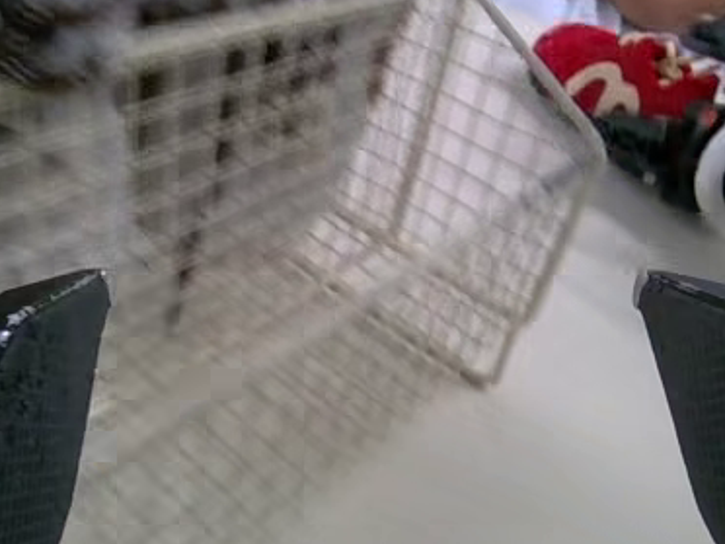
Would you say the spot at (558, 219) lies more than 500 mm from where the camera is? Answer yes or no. No.
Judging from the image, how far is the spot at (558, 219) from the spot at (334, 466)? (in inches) Roughly 4.5 in.
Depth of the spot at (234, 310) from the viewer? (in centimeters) Maybe 31.7 cm.
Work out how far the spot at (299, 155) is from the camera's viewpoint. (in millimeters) Roughly 242 mm from the viewpoint.
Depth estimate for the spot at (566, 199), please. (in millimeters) I'd estimate 259 mm.
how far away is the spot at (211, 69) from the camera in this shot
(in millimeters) 186 mm.
